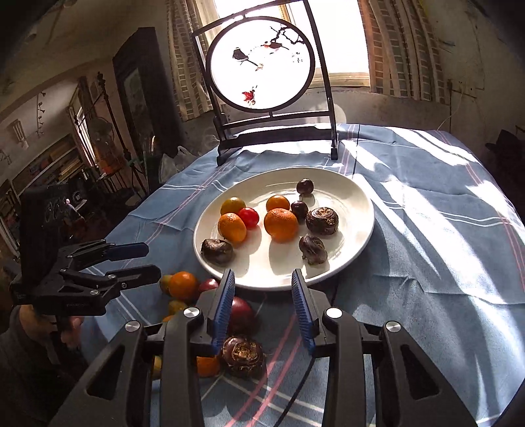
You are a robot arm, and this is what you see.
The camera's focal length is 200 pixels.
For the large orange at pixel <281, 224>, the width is 4cm.
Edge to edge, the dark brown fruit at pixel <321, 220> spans 4cm.
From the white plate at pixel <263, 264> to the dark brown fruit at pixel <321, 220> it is 9cm.
